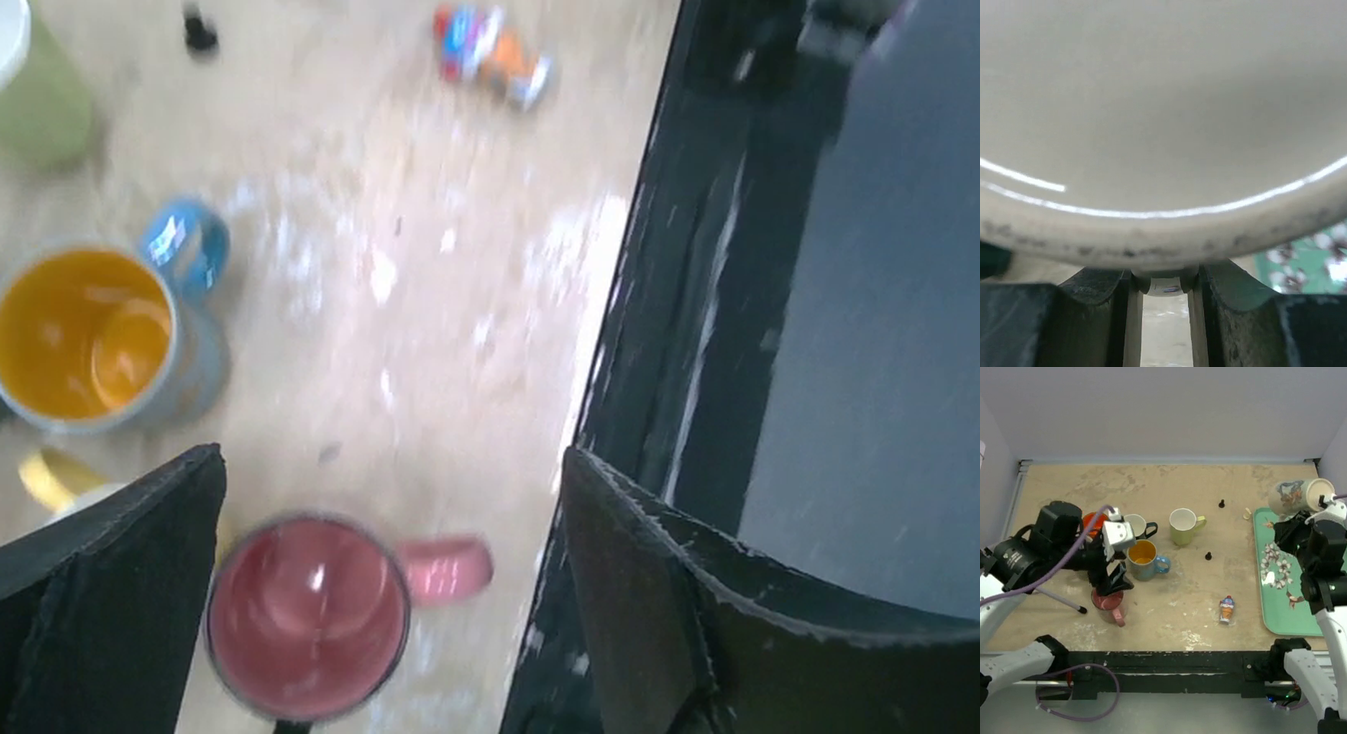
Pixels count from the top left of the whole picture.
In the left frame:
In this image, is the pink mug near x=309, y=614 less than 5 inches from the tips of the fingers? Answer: No
